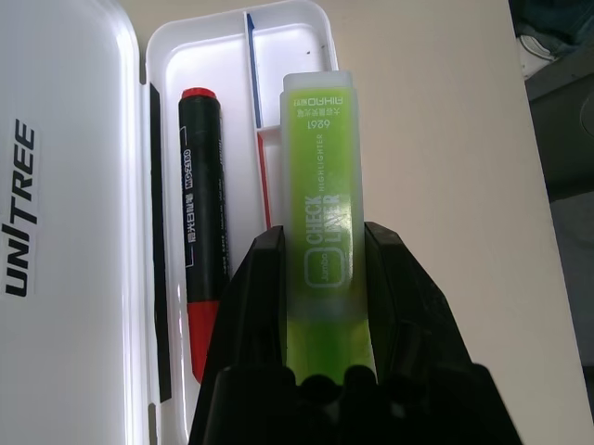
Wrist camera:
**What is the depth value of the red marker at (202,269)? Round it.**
About 14 cm from the camera.

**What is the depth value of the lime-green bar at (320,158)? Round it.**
About 11 cm from the camera.

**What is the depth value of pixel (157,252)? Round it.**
About 15 cm from the camera.

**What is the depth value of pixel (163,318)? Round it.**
About 15 cm from the camera.

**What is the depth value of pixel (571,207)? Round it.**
About 83 cm from the camera.

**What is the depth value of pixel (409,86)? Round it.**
About 17 cm from the camera.

